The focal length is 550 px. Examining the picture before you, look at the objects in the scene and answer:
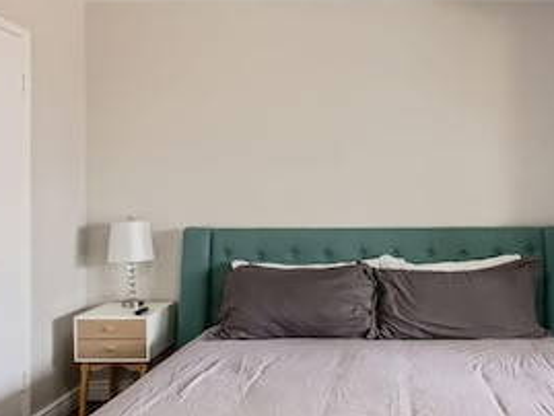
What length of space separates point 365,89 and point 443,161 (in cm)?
64

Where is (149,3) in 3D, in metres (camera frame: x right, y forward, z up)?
(-0.74, 3.47, 1.25)

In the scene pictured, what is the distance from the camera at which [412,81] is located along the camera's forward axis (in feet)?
10.5

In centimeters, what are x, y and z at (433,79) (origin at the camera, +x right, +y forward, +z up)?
(94, 316, 77)

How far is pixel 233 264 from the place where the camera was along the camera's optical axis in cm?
326

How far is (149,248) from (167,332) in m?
0.50

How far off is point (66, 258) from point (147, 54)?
1.28 meters

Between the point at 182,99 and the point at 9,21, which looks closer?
the point at 9,21

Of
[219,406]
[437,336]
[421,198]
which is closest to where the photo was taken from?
[219,406]

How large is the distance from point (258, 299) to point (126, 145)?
1.32 m

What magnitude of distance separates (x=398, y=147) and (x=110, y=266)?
189 centimetres

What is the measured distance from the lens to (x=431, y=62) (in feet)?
10.4

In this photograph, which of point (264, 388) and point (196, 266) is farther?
point (196, 266)

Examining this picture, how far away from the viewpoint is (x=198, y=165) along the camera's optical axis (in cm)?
344

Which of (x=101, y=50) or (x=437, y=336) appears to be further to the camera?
(x=101, y=50)

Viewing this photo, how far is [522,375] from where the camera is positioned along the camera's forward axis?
210cm

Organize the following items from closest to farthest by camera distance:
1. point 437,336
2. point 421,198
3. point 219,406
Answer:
point 219,406 < point 437,336 < point 421,198

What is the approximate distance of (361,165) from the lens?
326 centimetres

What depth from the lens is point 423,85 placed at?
3.18 meters

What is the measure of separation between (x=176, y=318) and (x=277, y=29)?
5.95 ft

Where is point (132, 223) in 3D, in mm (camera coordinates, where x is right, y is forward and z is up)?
(-762, 3247, -76)

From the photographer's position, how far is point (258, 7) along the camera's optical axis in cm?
334

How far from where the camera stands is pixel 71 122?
3.44 m
